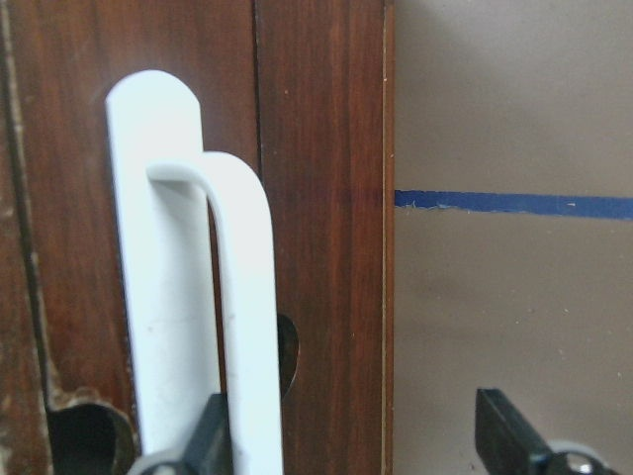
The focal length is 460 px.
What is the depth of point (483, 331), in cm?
24.4
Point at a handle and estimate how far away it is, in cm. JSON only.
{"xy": [165, 178], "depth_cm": 11.7}
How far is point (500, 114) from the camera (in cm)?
22.3
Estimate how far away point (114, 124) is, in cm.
11.2
